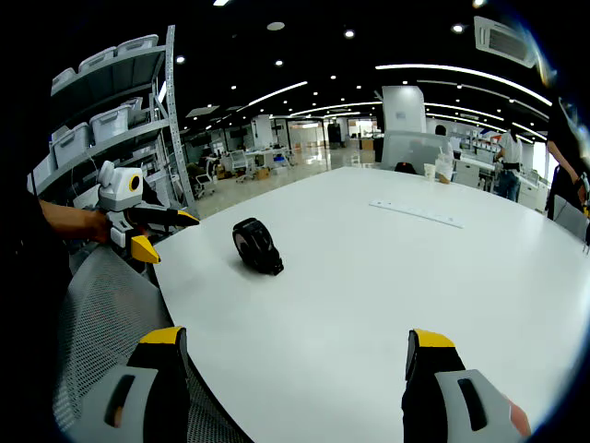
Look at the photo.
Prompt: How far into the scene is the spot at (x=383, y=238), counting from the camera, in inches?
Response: Maybe 14.9 in.

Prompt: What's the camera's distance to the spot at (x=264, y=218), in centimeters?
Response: Somewhere near 56.8 cm.

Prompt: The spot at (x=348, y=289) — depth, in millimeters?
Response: Looks like 275 mm.

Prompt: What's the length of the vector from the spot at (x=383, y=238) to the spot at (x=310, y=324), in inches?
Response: My estimate is 9.6 in.

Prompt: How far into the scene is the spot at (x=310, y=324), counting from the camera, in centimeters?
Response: The depth is 23.3 cm.

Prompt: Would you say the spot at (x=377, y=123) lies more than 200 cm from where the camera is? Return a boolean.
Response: true

